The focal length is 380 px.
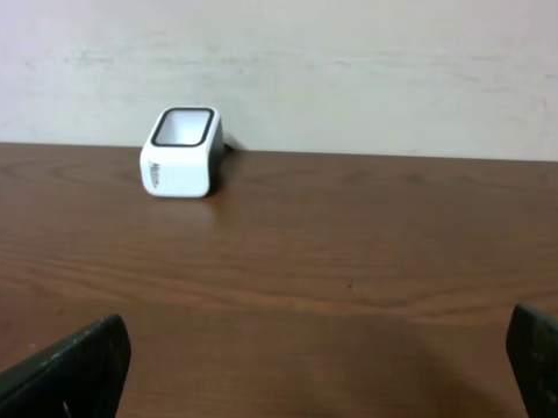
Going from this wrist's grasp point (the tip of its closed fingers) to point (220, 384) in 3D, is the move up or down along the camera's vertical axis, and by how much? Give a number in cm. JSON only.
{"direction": "down", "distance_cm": 9.0}

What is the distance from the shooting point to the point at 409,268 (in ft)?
1.174

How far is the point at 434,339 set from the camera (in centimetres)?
28.6

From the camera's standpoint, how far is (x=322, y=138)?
0.585 metres

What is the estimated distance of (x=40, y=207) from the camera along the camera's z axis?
505mm

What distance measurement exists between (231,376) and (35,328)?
0.583 feet

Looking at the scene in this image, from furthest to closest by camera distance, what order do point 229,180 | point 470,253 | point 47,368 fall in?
1. point 229,180
2. point 470,253
3. point 47,368

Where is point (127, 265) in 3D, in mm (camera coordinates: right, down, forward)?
(-151, 57, 392)

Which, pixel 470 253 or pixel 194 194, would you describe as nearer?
pixel 470 253

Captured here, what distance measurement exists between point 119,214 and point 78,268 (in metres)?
0.100

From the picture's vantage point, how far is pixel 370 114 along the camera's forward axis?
0.549 meters

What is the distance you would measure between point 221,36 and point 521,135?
45.5 cm

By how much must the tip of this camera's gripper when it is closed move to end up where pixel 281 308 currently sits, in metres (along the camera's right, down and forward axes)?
(-0.005, 0.052, 0.234)

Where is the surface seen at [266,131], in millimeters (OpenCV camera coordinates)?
(-18, -122, 596)

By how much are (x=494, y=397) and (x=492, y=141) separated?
409 mm

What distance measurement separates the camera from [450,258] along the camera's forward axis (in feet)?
1.204

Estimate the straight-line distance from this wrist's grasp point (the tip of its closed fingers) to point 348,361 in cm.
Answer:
20.4

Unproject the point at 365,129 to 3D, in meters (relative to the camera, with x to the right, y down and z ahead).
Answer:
(0.132, -0.121, 0.563)

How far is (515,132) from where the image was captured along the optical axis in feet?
1.710

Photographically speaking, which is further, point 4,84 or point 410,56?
point 4,84

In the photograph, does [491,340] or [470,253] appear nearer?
[491,340]

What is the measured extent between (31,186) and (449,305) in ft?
1.834

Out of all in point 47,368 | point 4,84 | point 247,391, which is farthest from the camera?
point 4,84

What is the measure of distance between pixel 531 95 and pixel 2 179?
765mm

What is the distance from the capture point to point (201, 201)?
494mm

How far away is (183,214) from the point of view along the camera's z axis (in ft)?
1.539

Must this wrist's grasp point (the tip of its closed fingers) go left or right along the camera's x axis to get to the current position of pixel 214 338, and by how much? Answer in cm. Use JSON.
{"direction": "left", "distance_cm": 5.9}
